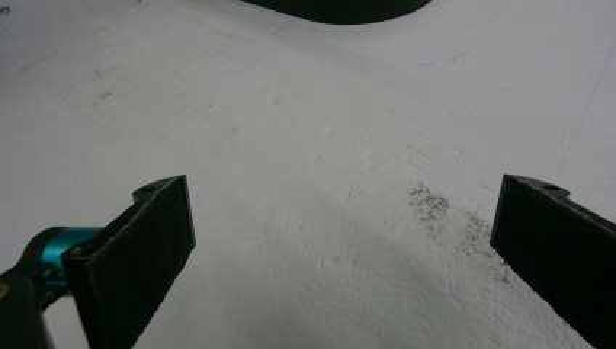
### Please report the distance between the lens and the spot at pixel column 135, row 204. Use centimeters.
7.8 cm

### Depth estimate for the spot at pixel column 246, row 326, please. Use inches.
4.7 in

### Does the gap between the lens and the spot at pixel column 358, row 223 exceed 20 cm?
no

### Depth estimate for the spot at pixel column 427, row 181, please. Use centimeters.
15.0 cm

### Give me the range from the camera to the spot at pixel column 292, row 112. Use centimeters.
18.9 cm

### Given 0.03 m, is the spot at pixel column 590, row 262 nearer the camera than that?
no

